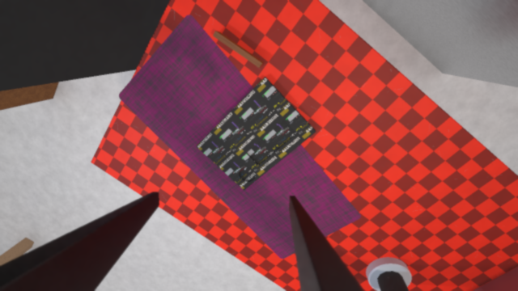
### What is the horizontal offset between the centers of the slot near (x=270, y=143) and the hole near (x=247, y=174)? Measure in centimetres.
8.3 cm

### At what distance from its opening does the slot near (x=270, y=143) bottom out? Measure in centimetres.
0.6 cm

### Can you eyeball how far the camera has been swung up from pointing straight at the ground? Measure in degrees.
23°

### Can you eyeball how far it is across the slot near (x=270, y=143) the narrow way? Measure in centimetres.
3.5 cm

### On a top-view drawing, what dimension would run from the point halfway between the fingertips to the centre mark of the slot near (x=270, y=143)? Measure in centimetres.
7.4 cm

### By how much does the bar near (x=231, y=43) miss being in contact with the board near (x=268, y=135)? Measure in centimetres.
1.8 cm

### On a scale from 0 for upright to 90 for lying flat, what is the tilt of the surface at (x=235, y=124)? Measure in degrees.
90°

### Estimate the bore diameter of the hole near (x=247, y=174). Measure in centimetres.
3.4 cm

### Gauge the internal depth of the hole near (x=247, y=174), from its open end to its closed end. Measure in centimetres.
0.6 cm

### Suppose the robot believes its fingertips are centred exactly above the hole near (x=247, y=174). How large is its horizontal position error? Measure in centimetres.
14.6 cm

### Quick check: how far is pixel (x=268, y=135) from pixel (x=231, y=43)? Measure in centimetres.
17.2 cm

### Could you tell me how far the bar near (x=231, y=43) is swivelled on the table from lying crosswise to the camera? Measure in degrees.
33°

